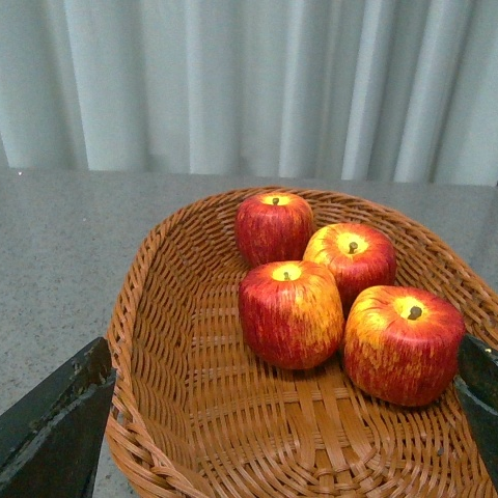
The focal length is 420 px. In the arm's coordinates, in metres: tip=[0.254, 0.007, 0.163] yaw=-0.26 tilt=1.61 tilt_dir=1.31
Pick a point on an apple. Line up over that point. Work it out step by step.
Apple: at (403, 343)
Spot straight below the gripper: below the image
Gap right in the image ≈ 0.082 m
Gap up in the image ≈ 0.096 m
Image right, in the arm's axes = (cos(yaw), sin(yaw)) = (cos(-0.26), sin(-0.26)) = (0.966, -0.257)
Image up, in the arm's axes = (-sin(yaw), cos(yaw)) = (0.257, 0.966)
Move = gap right * image right + gap up * image up = 0.082 * (0.966, -0.257) + 0.096 * (0.257, 0.966) = (0.104, 0.072) m
Goal = tip + move = (0.254, 0.007) + (0.104, 0.072) = (0.358, 0.079) m
Distance to move = sqrt(0.104^2 + 0.072^2) = 0.126 m
Lined up already (within 0.02 m)? 0.126 >= 0.02, so no
